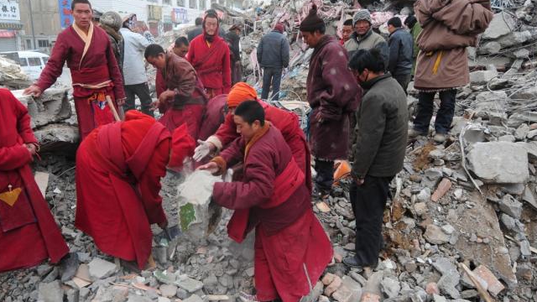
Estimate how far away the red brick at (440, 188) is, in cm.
404.7
